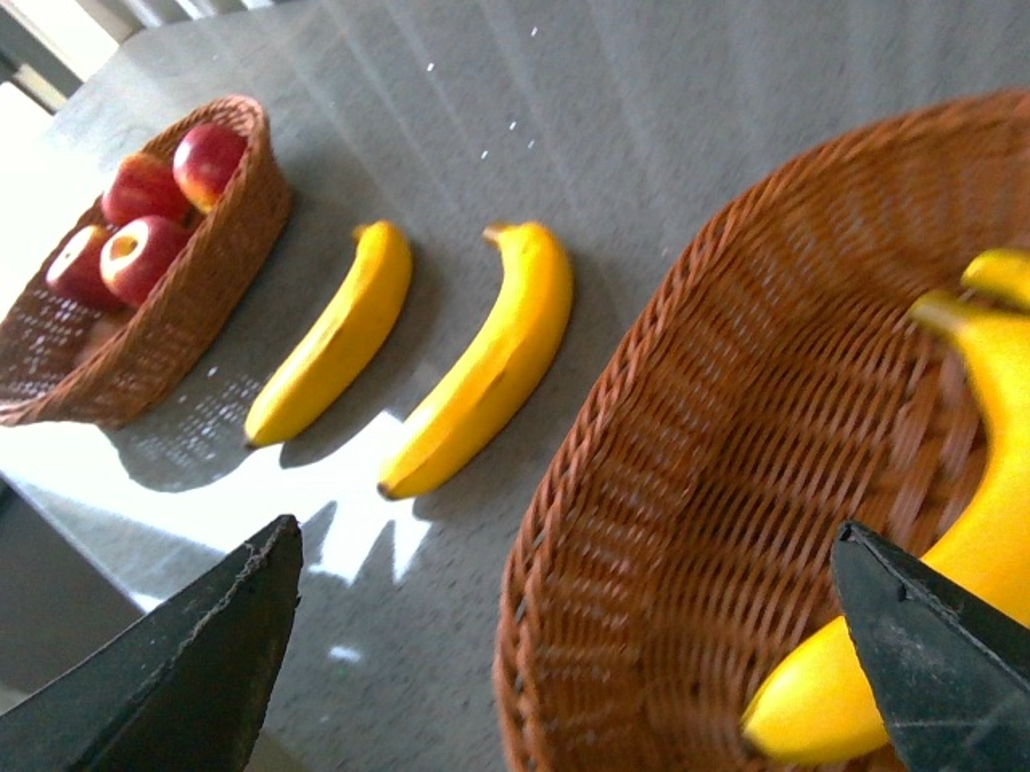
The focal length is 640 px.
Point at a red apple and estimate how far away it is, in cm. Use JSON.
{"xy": [210, 153], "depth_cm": 49.2}
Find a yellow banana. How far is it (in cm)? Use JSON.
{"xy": [506, 361], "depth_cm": 31.4}
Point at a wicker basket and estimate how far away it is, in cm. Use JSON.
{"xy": [173, 328], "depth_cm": 45.2}
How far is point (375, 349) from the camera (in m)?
0.399
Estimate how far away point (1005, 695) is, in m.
0.068
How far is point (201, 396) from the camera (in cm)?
46.6
